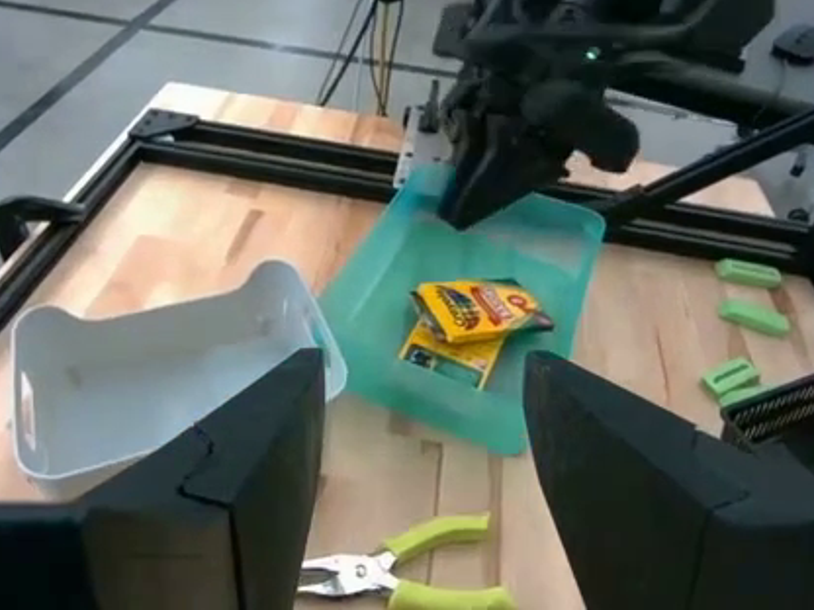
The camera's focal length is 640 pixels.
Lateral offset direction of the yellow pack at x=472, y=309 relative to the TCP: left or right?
Right, that's it.
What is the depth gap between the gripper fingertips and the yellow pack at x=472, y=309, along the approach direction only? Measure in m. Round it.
Approximately 0.39 m.
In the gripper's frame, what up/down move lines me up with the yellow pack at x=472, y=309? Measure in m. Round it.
It's 0.16 m down in the gripper's frame.
